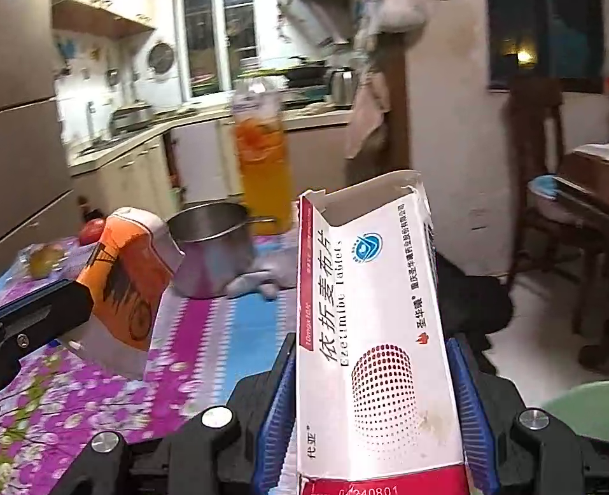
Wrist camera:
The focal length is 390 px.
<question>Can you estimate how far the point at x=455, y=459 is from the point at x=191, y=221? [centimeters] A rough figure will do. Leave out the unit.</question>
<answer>56</answer>
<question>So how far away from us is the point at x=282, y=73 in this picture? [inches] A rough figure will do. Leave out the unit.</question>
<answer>86</answer>
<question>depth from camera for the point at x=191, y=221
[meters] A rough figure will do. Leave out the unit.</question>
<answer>0.59</answer>
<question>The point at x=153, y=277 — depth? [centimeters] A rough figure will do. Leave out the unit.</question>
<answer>21</answer>
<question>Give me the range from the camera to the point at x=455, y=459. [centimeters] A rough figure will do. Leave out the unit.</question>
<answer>9</answer>
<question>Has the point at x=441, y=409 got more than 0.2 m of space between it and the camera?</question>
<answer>no</answer>
